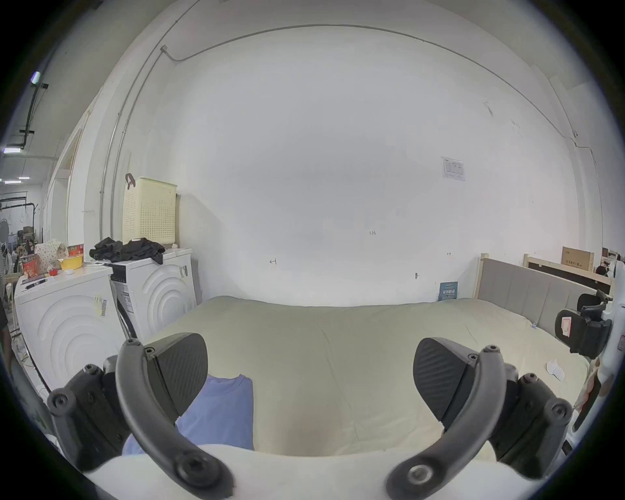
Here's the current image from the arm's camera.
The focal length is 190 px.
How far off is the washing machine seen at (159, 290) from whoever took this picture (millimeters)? 793 mm
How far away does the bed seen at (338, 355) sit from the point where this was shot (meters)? 0.632 m
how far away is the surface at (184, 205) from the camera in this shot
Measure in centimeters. 122.0 cm
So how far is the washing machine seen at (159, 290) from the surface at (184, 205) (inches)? 29.4 in
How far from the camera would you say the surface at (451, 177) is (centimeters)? 103.6 cm
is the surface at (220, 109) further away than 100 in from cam No
